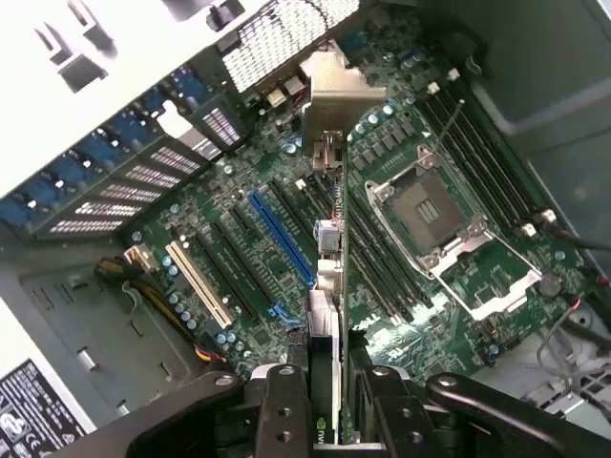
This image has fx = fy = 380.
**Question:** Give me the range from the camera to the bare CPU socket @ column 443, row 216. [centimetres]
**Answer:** 32.6cm

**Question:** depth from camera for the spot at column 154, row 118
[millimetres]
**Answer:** 221mm

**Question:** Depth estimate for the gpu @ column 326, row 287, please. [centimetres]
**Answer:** 15.3cm

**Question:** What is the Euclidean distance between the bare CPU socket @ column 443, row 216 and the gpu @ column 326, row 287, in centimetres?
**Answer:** 20.8cm

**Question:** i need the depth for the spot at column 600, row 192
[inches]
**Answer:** 10.6in

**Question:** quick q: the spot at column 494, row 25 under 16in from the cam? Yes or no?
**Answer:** yes

